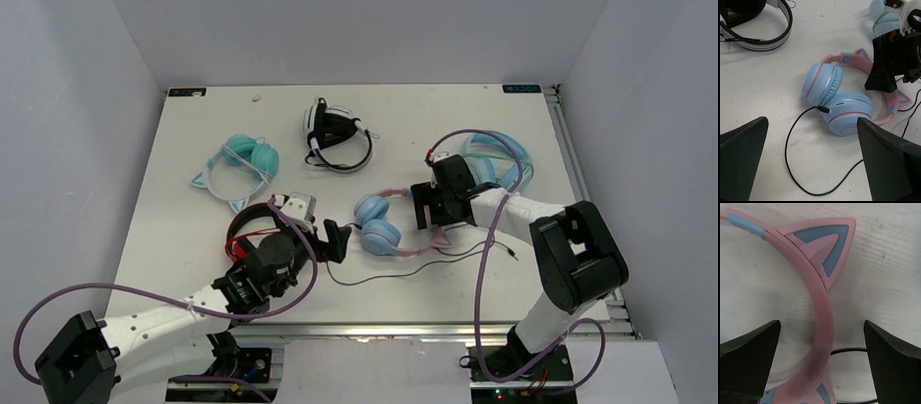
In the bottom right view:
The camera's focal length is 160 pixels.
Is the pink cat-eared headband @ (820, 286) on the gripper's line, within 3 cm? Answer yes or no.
No.
